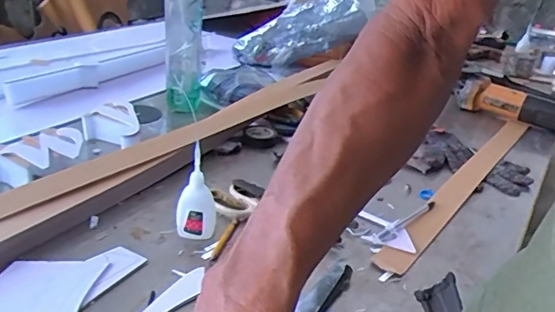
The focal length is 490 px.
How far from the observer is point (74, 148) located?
0.66 m

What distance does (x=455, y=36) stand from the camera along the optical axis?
333 millimetres

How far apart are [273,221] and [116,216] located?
0.38 metres

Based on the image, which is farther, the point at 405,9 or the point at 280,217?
the point at 405,9

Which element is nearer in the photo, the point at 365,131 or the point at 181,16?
the point at 365,131

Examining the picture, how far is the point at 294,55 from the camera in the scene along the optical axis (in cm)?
117.7

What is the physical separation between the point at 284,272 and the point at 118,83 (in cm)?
88.0

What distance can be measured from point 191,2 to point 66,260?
508 millimetres

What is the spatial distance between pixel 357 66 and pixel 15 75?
75.7 centimetres

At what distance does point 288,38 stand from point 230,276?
99.4 cm

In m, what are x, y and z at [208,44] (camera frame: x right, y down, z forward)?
(-0.185, -0.301, 1.334)

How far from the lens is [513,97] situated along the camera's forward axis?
102.0 cm

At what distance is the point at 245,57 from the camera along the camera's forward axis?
121.4cm

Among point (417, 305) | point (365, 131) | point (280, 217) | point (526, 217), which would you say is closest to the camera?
point (280, 217)

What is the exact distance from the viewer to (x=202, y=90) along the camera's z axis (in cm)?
94.1

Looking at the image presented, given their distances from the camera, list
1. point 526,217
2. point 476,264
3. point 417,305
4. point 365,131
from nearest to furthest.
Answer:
point 365,131 < point 417,305 < point 476,264 < point 526,217

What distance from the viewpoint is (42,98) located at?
888 millimetres

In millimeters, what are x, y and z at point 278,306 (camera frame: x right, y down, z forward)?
(0, 75, 244)

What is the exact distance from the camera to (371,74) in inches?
12.51

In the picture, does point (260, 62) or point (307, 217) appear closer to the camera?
point (307, 217)

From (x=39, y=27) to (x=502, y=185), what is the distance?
1779 millimetres

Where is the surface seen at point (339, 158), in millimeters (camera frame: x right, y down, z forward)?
(36, 2, 290)

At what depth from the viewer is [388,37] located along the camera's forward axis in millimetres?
325
